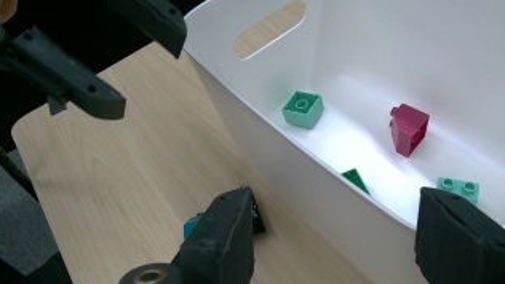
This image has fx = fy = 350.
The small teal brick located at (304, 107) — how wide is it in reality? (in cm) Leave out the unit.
4
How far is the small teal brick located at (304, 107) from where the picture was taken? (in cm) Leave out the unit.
36
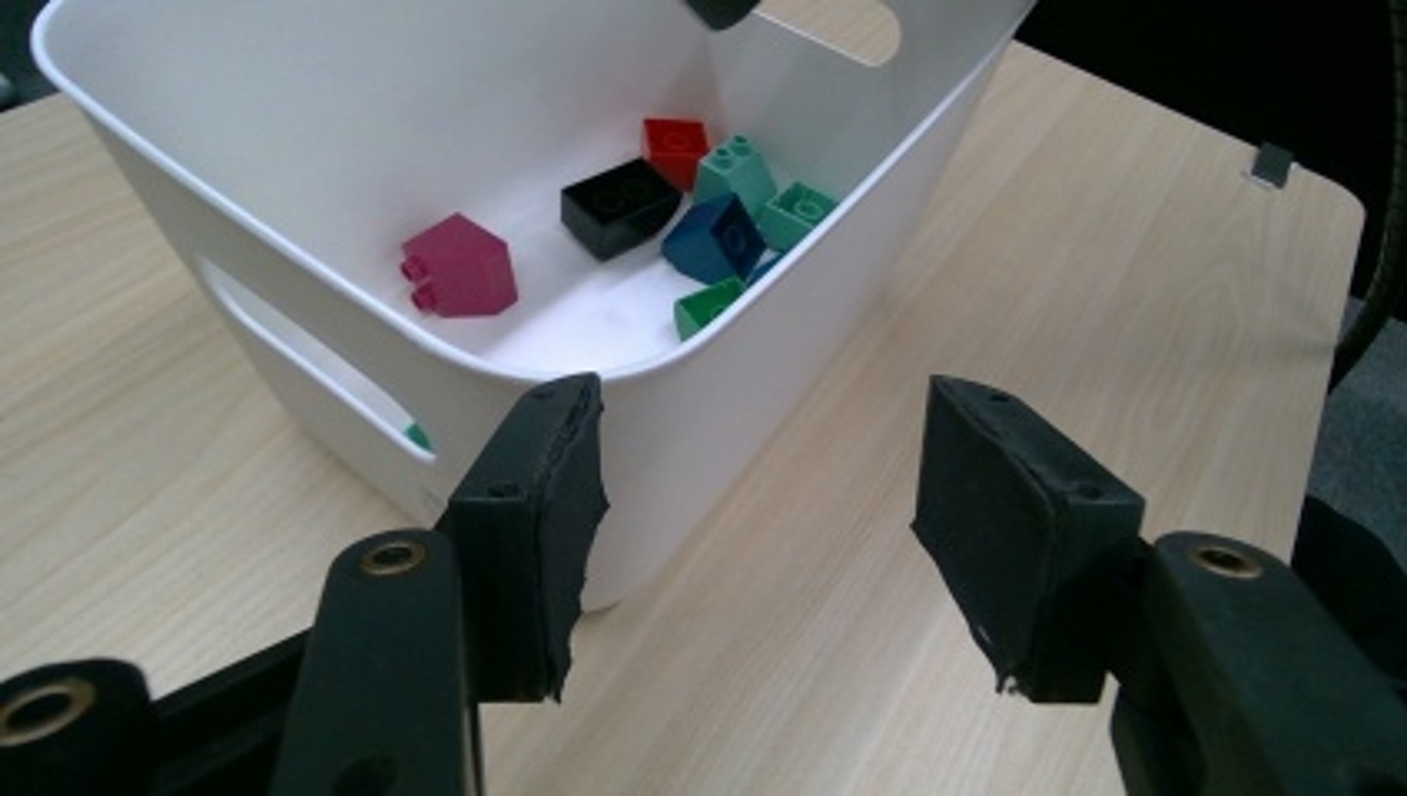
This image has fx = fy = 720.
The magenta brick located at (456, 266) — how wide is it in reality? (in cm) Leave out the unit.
4
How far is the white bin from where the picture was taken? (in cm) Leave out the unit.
24
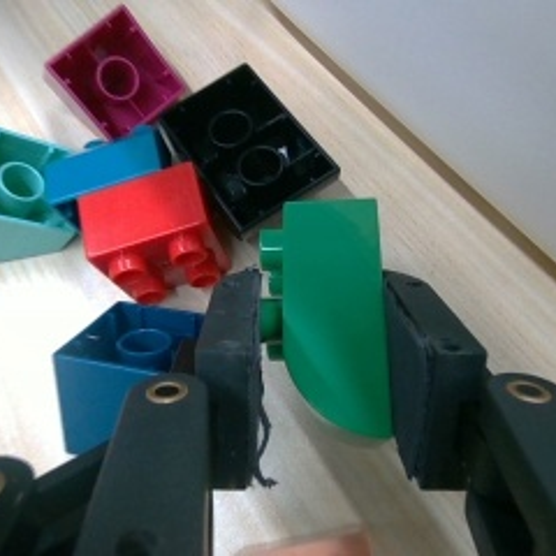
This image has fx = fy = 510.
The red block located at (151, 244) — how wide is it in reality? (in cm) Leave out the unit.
3
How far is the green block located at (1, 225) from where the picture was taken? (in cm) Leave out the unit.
14
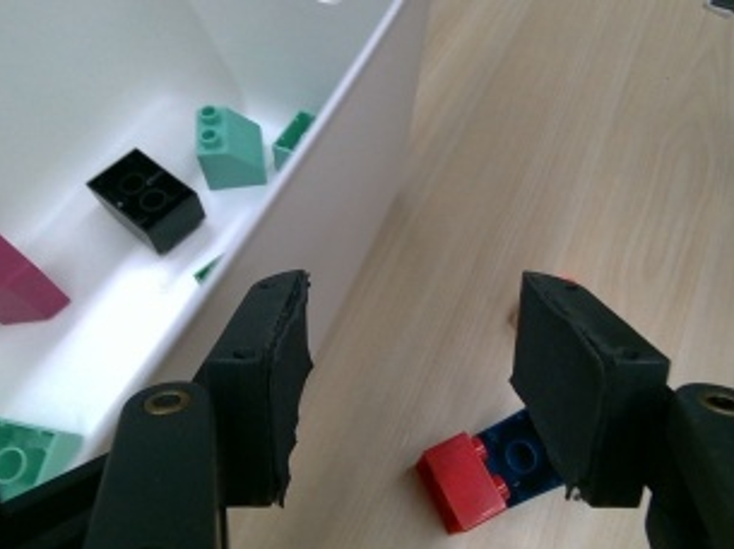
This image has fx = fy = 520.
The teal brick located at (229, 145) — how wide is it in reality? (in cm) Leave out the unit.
3
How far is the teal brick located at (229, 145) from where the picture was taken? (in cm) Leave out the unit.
26
